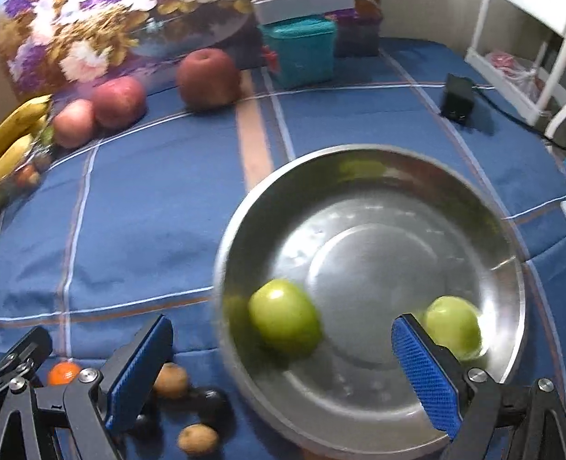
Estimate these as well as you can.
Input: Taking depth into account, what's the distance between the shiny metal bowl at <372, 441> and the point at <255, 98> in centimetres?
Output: Around 35.2 cm
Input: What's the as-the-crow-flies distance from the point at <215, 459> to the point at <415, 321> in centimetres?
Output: Around 16.3 cm
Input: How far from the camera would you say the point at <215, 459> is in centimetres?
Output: Around 14.2 cm
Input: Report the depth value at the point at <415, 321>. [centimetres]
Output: Around 9.8 cm
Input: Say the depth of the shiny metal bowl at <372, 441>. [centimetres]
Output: Around 12.8 cm
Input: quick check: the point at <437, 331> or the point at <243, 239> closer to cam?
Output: The point at <437, 331>
